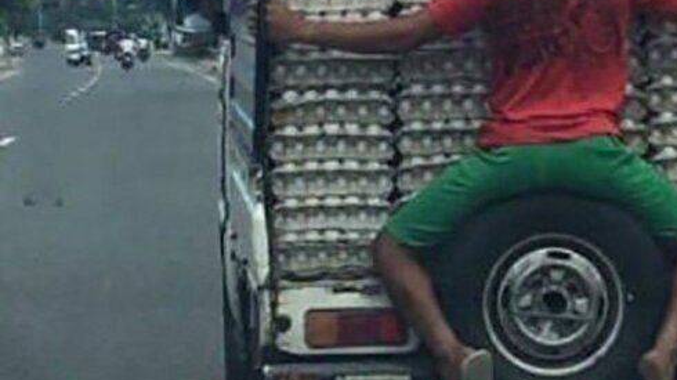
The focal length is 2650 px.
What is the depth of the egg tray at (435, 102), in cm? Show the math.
Edges: (396, 104), (486, 106)
Real size ≈ 29.9 cm
Size in pixels = √((486 - 396)² + (106 - 104)²) = 90 px
Distance = focal length · real size / size in pixels = 2650 · 29.9 / 90 = 880.4 cm
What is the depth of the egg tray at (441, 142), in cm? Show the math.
Edges: (395, 146), (475, 140)
Real size ≈ 26.5 cm
Size in pixels = √((475 - 395)² + (146 - 140)²) = 80 px
Distance = focal length · real size / size in pixels = 2650 · 26.5 / 80 = 877.8 cm
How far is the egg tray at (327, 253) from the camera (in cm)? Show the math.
Edges: (273, 256), (371, 252)
Real size ≈ 32.6 cm
Size in pixels = √((371 - 273)² + (256 - 252)²) = 98 px
Distance = focal length · real size / size in pixels = 2650 · 32.6 / 98 = 881.5 cm
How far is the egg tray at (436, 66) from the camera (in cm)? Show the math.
Edges: (397, 63), (487, 65)
Real size ≈ 29.9 cm
Size in pixels = √((487 - 397)² + (65 - 63)²) = 90 px
Distance = focal length · real size / size in pixels = 2650 · 29.9 / 90 = 880.4 cm
